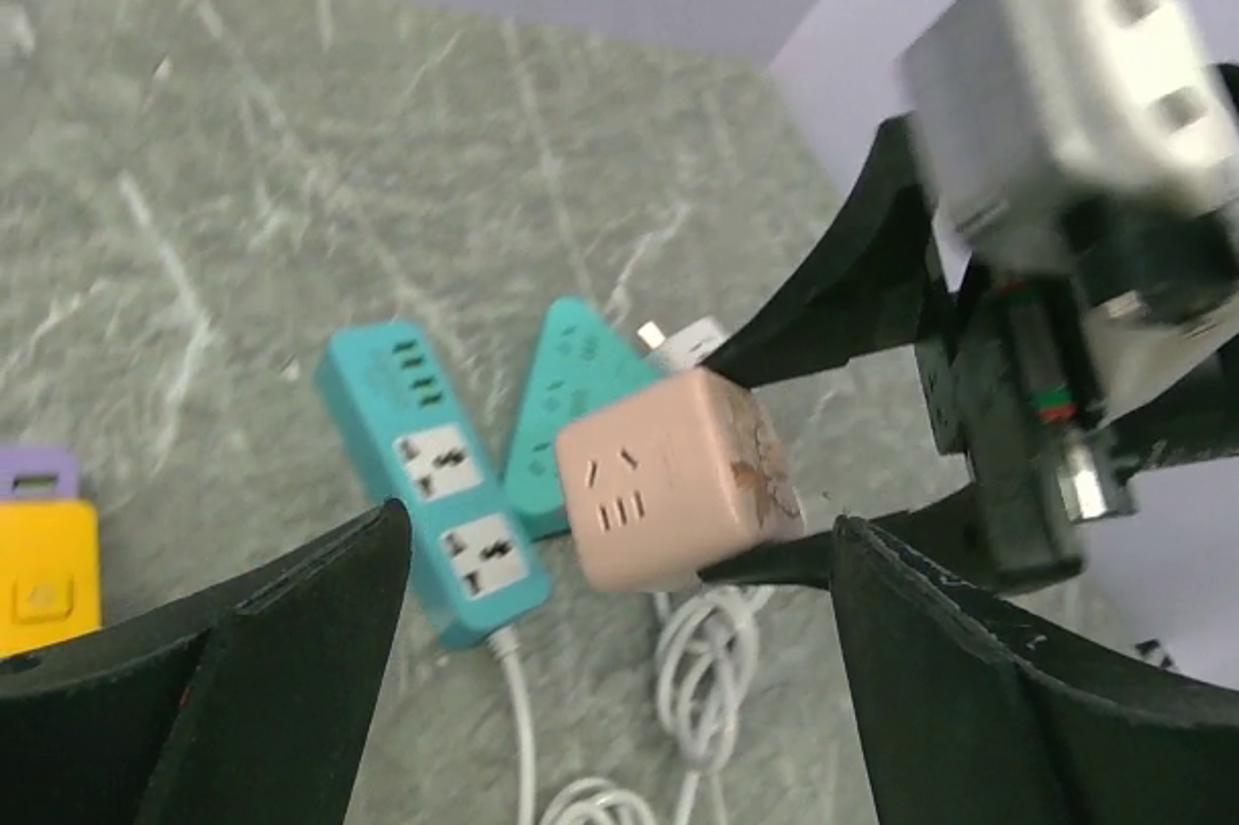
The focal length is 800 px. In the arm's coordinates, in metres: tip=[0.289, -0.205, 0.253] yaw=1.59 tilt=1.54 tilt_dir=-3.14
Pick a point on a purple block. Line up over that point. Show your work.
Purple block: at (33, 470)
Going straight down, the gripper lands at: (312, 790)
Gap right in the picture ≈ -0.128 m
Gap up in the picture ≈ 0.081 m
Picture right, in the arm's axes = (cos(yaw), sin(yaw)) = (cos(1.59), sin(1.59)) = (-0.019, 1.000)
Picture up, in the arm's axes = (-sin(yaw), cos(yaw)) = (-1.000, -0.019)
Move = gap right × picture right + gap up × picture up = -0.128 × (-0.019, 1.000) + 0.081 × (-1.000, -0.019) = (-0.079, -0.130) m
Target = tip + move = (0.289, -0.205) + (-0.079, -0.130) = (0.210, -0.335) m
Length of the move = √((-0.079)² + (-0.130)²) = 0.152 m
Lined up to begin with (within 0.02 m)? 0.152 ≥ 0.02, so no
